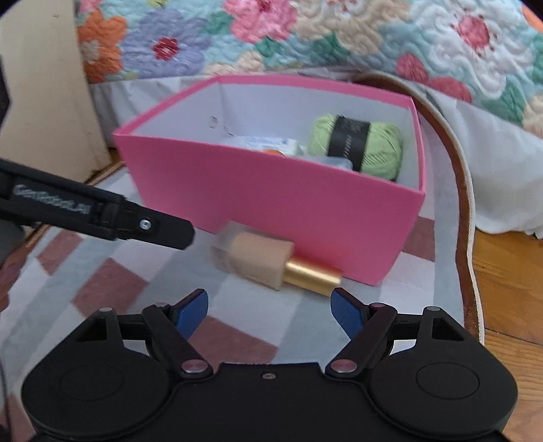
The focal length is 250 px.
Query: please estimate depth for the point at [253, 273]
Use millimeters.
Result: roughly 204mm
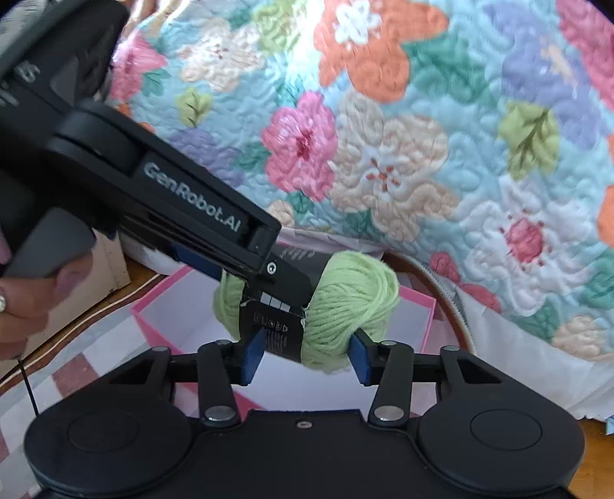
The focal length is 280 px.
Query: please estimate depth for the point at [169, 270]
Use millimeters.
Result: roughly 471mm
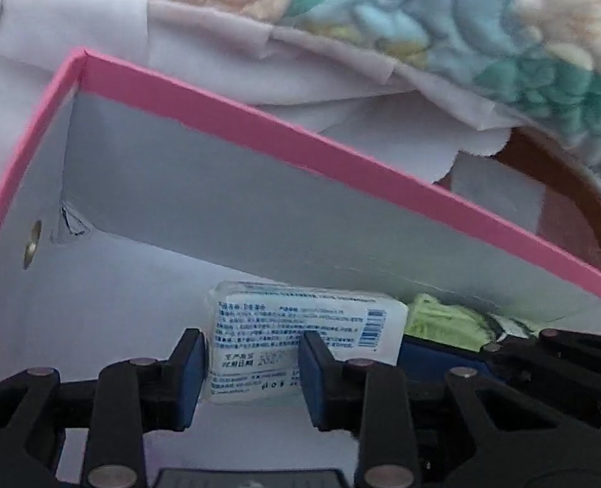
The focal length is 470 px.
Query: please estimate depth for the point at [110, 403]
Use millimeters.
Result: roughly 79mm
